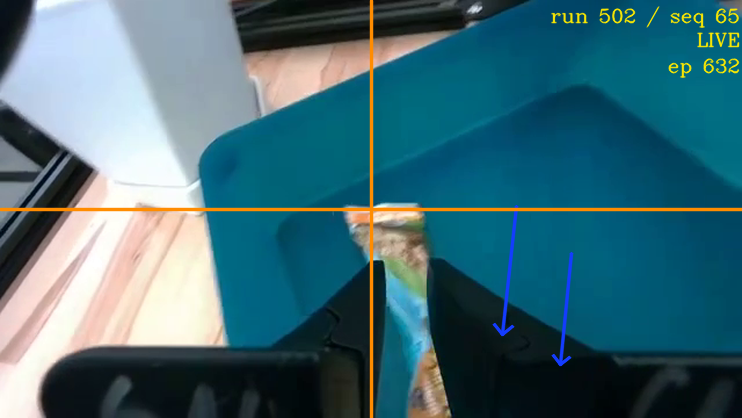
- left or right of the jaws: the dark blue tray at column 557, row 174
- right
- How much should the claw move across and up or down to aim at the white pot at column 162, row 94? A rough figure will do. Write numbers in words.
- left: twelve centimetres, then up: five centimetres
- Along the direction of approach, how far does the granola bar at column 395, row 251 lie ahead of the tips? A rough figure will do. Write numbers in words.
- seven centimetres
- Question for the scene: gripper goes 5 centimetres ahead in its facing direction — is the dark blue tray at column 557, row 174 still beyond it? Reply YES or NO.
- YES
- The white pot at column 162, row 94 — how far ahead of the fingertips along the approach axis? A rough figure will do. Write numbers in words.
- ten centimetres
